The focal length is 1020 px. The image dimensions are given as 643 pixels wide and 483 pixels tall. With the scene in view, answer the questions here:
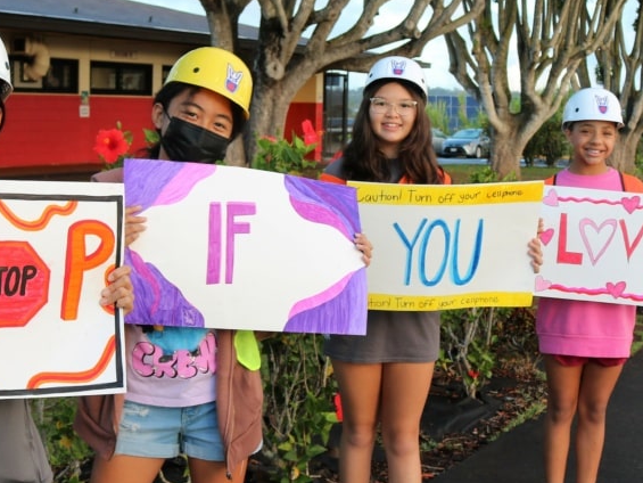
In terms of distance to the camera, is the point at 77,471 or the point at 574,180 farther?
the point at 574,180

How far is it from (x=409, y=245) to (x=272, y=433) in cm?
148

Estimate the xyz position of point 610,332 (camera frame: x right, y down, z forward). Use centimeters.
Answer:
(120, 38, 422)

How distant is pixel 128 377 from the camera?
2.93 m

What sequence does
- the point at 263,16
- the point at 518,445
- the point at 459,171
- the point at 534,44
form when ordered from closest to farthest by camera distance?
the point at 518,445
the point at 263,16
the point at 534,44
the point at 459,171

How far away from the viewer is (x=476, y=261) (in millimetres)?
3918

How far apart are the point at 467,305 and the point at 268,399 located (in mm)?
1336

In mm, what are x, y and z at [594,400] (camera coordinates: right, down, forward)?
(1152, 669, 4289)

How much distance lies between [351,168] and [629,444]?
9.88 feet

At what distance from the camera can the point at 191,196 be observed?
306cm

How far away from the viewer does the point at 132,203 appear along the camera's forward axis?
2.98m

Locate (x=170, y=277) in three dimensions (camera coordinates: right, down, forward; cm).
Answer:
(-45, 11, 301)

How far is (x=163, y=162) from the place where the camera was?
299cm

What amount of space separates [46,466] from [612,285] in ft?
8.40

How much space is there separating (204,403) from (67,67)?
21465 millimetres

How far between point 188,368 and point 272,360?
1.79 m

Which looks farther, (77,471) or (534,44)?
(534,44)

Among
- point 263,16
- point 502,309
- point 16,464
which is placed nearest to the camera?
point 16,464

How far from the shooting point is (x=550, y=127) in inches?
1416

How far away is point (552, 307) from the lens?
4294 mm

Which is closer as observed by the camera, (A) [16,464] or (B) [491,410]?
(A) [16,464]

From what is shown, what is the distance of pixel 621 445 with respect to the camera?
5.85 meters

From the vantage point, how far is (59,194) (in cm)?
270
